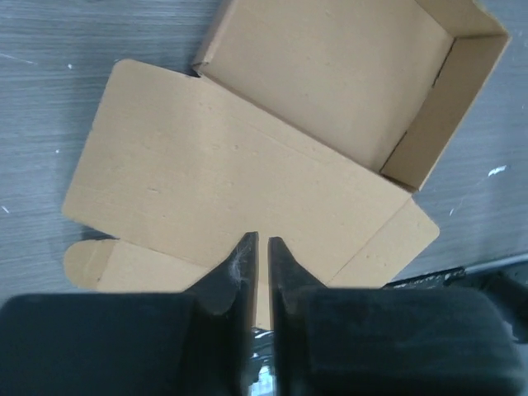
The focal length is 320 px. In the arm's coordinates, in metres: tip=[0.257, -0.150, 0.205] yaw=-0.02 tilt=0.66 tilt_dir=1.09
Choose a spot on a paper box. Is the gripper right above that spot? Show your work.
Paper box: at (323, 101)
Where the gripper would land: (208, 174)
Gap right in the image ≈ 0.134 m
Gap up in the image ≈ 0.060 m
Image right, in the arm's axes = (cos(yaw), sin(yaw)) = (cos(-0.02), sin(-0.02)) = (1.000, -0.020)
Image up, in the arm's axes = (-sin(yaw), cos(yaw)) = (0.020, 1.000)
Move = gap right × image right + gap up × image up = 0.134 × (1.000, -0.020) + 0.060 × (0.020, 1.000) = (0.135, 0.057) m
Goal = tip + move = (0.257, -0.150) + (0.135, 0.057) = (0.392, -0.093) m
Length of the move = √(0.135² + 0.057²) = 0.147 m
Lined up (within 0.02 m)? 0.147 ≥ 0.02, so no
